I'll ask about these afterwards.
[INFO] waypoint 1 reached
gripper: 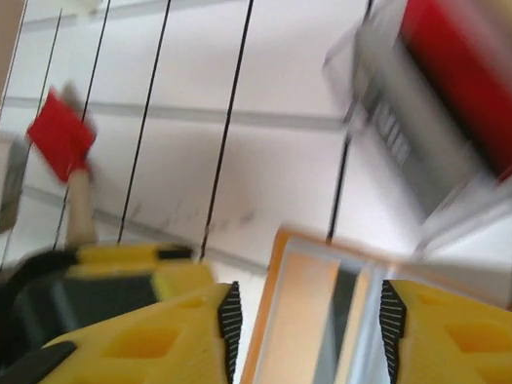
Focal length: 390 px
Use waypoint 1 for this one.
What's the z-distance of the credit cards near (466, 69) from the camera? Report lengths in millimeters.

Roughly 154 millimetres.

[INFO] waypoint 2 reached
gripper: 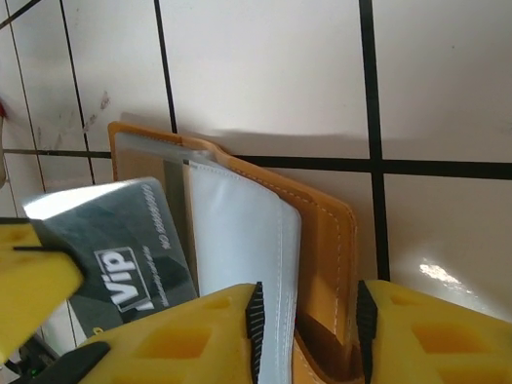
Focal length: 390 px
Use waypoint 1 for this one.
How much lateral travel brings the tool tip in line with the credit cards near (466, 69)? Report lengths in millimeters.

Right: 64 millimetres.

